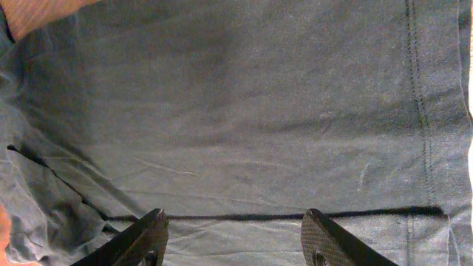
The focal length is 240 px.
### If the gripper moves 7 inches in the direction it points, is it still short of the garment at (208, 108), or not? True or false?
false

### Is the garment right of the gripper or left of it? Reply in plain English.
Measured against the claw, the garment lies left.

